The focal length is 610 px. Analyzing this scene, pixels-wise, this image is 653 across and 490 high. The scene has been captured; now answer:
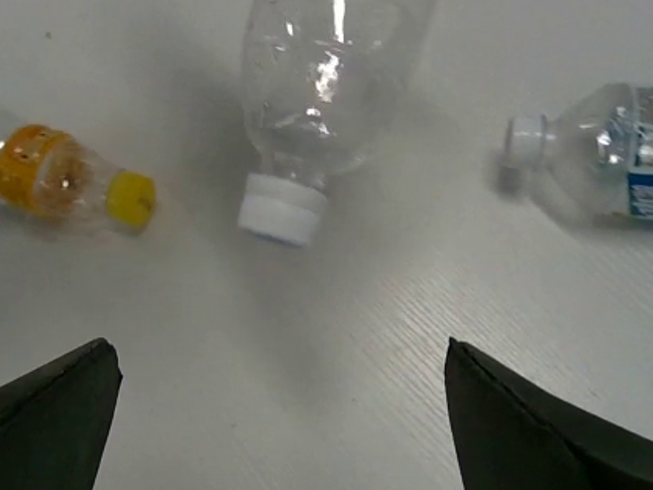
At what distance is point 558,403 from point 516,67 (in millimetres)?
356

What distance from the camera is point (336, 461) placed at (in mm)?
335

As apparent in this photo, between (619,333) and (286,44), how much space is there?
0.25 metres

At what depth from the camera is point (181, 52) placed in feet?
1.48

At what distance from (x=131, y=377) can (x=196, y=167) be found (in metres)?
0.15

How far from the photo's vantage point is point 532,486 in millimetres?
91

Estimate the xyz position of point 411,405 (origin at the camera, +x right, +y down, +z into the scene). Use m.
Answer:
(0.048, 0.091, 0.342)

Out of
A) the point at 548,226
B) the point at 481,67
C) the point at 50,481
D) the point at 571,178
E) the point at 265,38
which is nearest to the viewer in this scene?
the point at 50,481

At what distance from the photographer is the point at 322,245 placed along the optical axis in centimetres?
38.4

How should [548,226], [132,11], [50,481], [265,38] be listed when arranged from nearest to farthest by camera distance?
[50,481] → [265,38] → [548,226] → [132,11]

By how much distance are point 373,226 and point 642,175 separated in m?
0.15

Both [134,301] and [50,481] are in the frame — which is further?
[134,301]

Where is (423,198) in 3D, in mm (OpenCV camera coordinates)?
(61, -29, 389)

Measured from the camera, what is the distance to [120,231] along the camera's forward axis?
0.40 metres

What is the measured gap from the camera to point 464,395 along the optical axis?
0.13 meters

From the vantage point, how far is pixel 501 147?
0.40 metres

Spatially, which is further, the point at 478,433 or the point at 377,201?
the point at 377,201

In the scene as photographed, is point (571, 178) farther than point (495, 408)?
Yes

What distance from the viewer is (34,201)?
0.37 m

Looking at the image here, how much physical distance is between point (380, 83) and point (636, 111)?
0.17 metres

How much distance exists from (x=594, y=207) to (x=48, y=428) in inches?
12.86

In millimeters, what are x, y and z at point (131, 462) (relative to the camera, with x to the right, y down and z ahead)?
(-115, 128, 346)

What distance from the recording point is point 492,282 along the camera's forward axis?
36.4 centimetres
